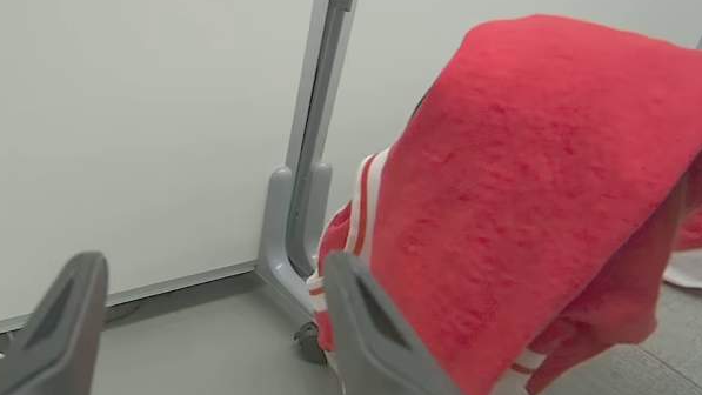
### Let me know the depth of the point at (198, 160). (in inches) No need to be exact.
30 inches, roughly.

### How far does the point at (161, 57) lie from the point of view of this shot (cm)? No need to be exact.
67 centimetres.

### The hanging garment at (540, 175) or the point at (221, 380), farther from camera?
Probably the point at (221, 380).

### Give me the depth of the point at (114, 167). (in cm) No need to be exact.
Roughly 69 centimetres from the viewpoint.

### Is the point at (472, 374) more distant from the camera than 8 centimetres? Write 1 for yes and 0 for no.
1

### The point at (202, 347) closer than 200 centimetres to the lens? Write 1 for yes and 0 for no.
1

